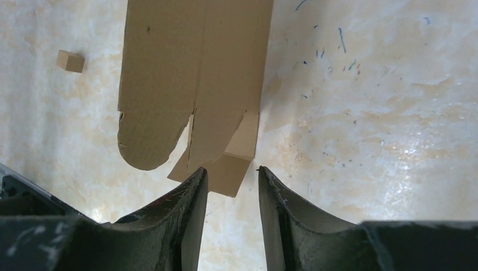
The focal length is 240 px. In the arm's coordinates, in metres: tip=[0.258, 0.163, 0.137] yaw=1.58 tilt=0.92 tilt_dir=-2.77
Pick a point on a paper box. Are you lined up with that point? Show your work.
Paper box: pixel (194, 50)
Going straight down, the gripper lands at: (283, 153)
Offset right in the image ≈ -0.007 m
Offset up in the image ≈ 0.064 m
Image right, in the arm's axes = (cos(yaw), sin(yaw)) = (cos(1.58), sin(1.58)) = (-0.009, 1.000)
Image up, in the arm's axes = (-sin(yaw), cos(yaw)) = (-1.000, -0.009)
Move = offset right × image right + offset up × image up = -0.007 × (-0.009, 1.000) + 0.064 × (-1.000, -0.009) = (-0.064, -0.008) m
New position = tip + move = (0.258, 0.163) + (-0.064, -0.008) = (0.194, 0.155) m
Distance to move = √((-0.064)² + (-0.008)²) = 0.064 m
Lined up (within 0.02 m)? 0.064 ≥ 0.02, so no
